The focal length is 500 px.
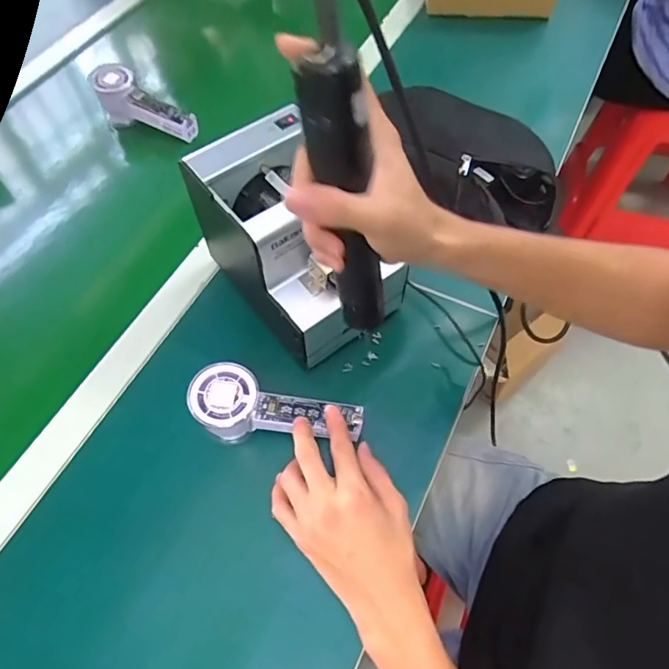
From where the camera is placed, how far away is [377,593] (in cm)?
35.5

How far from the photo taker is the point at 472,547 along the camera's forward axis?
0.583 m

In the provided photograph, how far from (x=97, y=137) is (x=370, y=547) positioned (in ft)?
2.274

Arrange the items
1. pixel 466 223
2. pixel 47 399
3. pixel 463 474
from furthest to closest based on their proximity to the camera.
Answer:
pixel 47 399
pixel 463 474
pixel 466 223

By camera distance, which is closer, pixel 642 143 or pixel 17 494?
pixel 17 494

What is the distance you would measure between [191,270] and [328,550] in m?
0.346

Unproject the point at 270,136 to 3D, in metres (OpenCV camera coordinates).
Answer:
(-0.058, -0.179, 0.454)

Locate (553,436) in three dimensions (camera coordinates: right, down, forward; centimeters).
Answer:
(57.1, 26.7, 131.0)

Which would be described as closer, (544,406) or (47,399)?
(47,399)

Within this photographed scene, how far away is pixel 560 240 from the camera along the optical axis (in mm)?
367

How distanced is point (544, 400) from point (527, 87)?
75.0 cm

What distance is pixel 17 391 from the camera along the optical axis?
739mm

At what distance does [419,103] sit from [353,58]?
35.4 cm

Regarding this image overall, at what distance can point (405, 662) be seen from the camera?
0.339 metres

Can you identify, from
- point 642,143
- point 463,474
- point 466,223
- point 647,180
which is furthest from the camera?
point 647,180

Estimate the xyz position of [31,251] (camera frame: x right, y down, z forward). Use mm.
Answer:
(-372, -101, 617)

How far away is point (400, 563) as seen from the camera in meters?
0.365

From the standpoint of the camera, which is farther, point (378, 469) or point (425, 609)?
point (378, 469)

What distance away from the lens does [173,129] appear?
68.0 centimetres

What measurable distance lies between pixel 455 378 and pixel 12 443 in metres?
0.636

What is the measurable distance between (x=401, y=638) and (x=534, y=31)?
2.985ft

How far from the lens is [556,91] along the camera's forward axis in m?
0.890

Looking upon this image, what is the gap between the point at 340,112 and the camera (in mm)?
266
